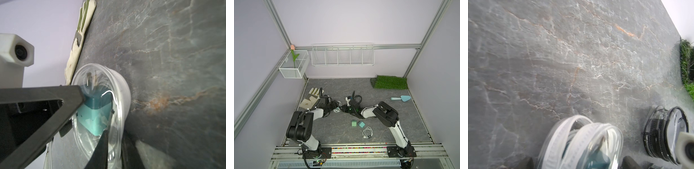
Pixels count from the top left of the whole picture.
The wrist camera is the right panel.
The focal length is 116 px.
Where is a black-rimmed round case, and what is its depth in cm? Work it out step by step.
Pixel: (665, 132)
Endpoints: (658, 157), (672, 108)
Apparent size = √((672 - 658)² + (157 - 108)²) = 51 px
Physical size ≈ 8.6 cm
Depth = focal length × physical size / apparent size = 116 × 8.6 / 51 = 19.6 cm
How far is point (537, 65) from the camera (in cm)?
10.8
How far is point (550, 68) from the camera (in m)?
0.115
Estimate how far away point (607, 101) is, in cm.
16.1
